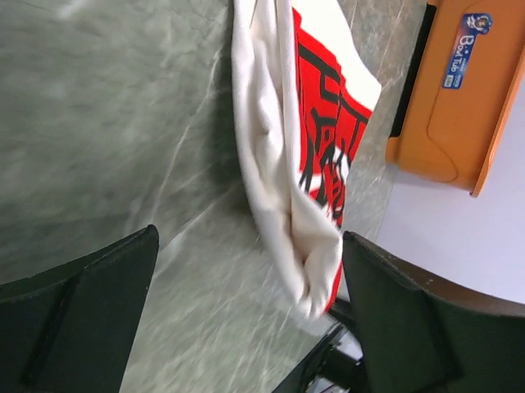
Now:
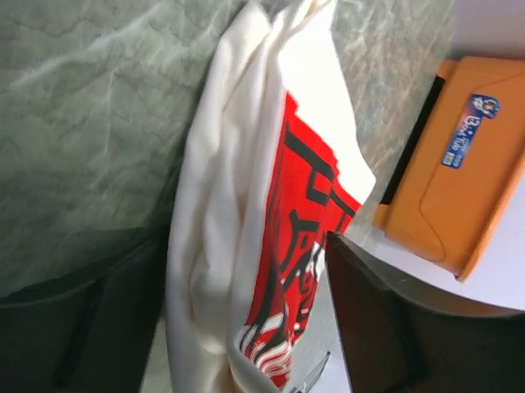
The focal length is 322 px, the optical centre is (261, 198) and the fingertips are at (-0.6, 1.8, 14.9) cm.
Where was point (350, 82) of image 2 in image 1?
[341, 1]
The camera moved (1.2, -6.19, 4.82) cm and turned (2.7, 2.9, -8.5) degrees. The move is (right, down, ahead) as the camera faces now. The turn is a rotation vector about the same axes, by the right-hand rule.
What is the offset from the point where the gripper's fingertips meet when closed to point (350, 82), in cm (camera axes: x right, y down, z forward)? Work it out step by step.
In image 1: (341, 1)
Lens distortion: small
With the camera's turn undone = (341, 1) rotated by (-2.7, -2.9, 8.5) degrees = (348, 36)
Parallax in y = 36 - 82 = -46 px
Pixels from centre = 36 - 198 = -162 px
Depth = (focal length · move down - pixels from centre · move ahead) / parallax = (322 · (-6.19) - (-162) · 4.82) / (-46) = (-1993.18 - (-780.84)) / (-46) = -1212.34 / (-46) = 26.4 cm
Right of the camera ≈ 7.4 cm
Down from the camera ≈ -9.6 cm
Offset = (right, down, depth) - fingertips = (7.4, -9.6, 26.4) - (-0.6, 1.8, 14.9) = (8.0, -11.4, 11.5) cm
Between the fingers? no
